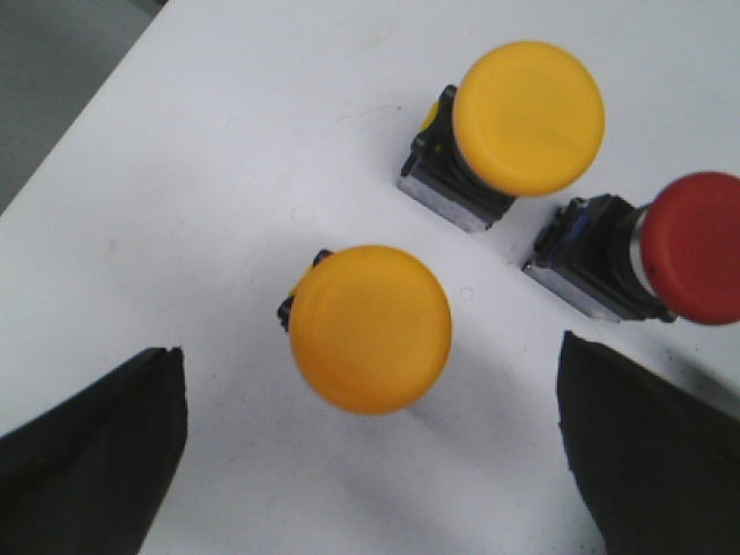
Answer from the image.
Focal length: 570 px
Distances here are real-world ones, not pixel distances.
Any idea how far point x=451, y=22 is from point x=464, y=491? 17.6 cm
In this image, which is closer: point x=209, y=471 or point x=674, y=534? Point x=674, y=534
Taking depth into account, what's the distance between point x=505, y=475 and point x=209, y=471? 10.5 cm
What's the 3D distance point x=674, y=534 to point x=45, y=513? 7.9 cm
